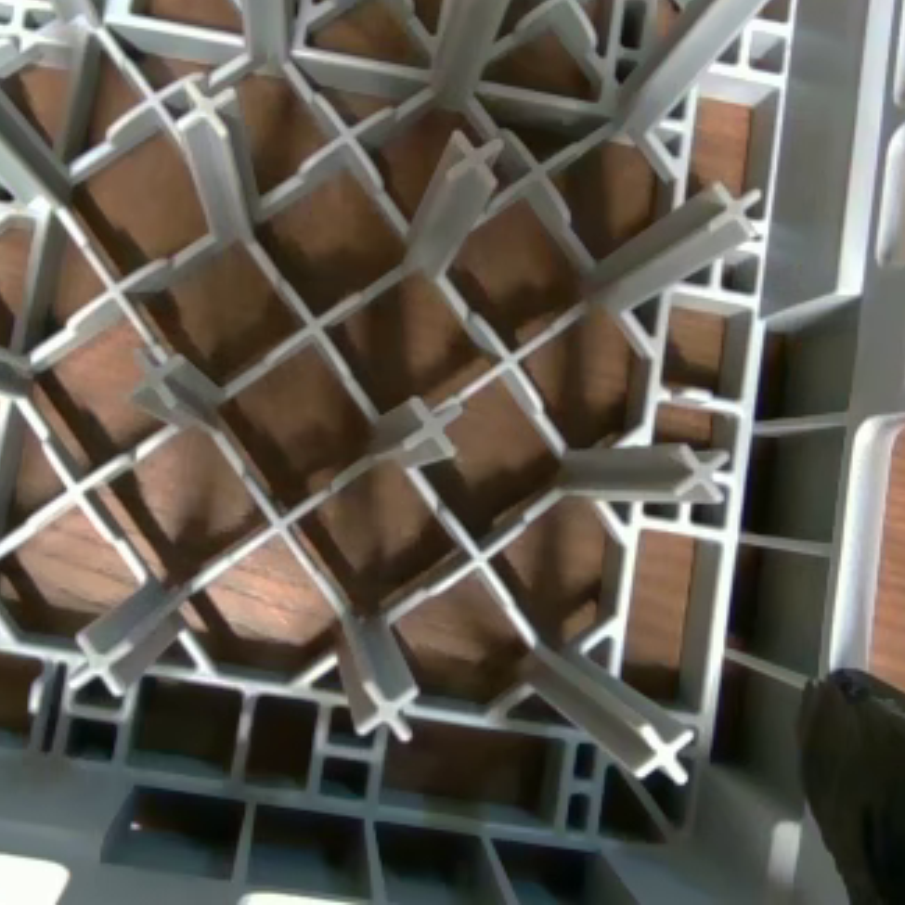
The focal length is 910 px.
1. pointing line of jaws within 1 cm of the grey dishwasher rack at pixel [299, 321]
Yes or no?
no
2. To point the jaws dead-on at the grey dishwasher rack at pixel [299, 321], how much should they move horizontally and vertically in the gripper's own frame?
1.8 cm left, then 2.2 cm down.
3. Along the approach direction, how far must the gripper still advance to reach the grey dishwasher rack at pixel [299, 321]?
17.5 cm forward.
